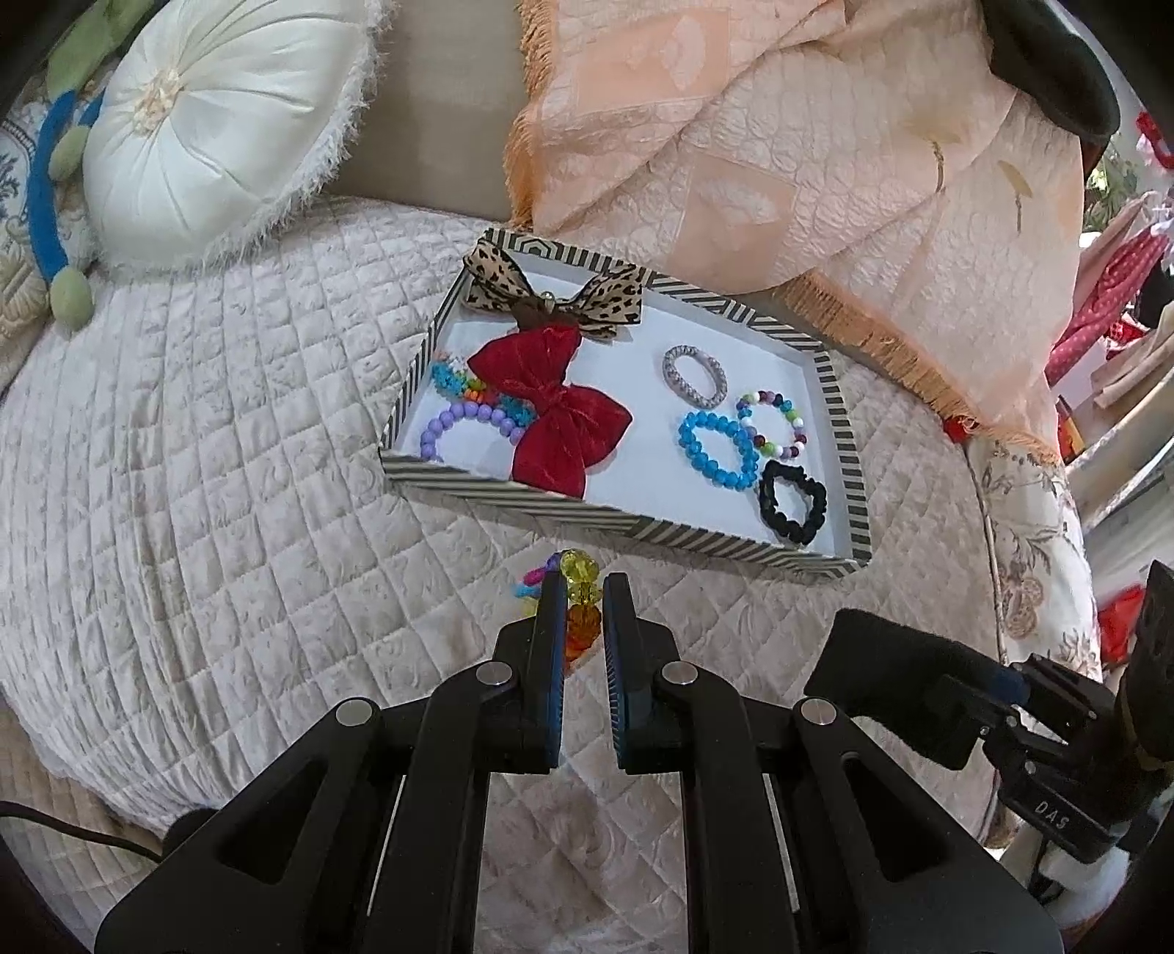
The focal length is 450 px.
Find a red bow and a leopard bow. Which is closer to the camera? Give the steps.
Red bow: at (557, 407), depth ~ 26.8 cm
Leopard bow: at (587, 294), depth ~ 31.6 cm
Compare the depths: 26.8 < 31.6
Answer: red bow
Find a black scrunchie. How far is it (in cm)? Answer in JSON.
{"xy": [792, 503], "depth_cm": 32.0}
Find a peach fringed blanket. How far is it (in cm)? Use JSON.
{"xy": [770, 146], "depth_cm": 29.9}
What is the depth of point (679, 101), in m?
0.27
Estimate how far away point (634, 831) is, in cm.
18.7
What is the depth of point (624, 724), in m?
0.07
